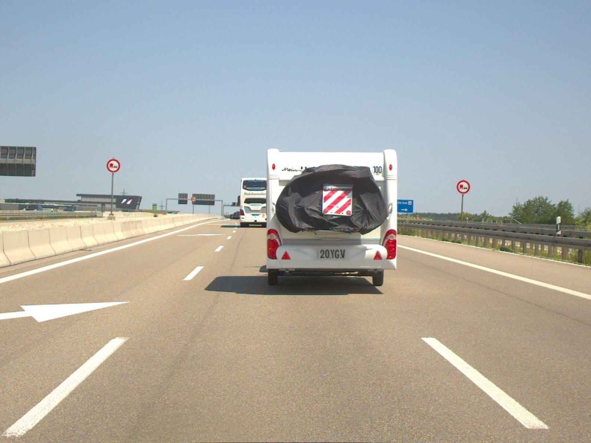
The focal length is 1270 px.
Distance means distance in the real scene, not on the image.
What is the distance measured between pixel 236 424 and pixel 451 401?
6.58ft

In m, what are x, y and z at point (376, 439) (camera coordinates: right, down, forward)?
(0.53, 1.41, 8.21)

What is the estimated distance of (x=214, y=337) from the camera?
14710 mm

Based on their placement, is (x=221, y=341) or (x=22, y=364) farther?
(x=221, y=341)

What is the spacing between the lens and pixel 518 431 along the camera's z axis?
8776mm

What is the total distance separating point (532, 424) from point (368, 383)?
2261 mm

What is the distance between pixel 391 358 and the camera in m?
12.8

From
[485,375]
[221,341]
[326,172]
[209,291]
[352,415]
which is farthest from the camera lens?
[209,291]

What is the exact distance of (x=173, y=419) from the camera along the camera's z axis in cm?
907

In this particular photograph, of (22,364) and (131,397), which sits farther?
(22,364)

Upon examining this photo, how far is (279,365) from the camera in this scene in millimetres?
12051

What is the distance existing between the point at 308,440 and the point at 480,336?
7153mm

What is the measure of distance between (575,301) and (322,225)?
4495mm

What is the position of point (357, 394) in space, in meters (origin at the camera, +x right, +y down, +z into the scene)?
(0.50, 1.39, 10.24)

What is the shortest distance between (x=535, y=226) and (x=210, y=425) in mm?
38183

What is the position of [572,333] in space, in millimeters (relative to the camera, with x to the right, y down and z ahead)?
(3397, 1373, 15571)

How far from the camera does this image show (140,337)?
1457 centimetres

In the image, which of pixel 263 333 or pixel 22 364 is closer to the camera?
pixel 22 364

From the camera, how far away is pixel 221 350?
13.3m

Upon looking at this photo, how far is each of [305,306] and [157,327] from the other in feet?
13.7

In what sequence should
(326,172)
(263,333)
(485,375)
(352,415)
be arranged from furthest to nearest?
(326,172) > (263,333) > (485,375) > (352,415)

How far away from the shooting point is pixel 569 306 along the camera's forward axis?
2008 cm

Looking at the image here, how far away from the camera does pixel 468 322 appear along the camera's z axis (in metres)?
16.9
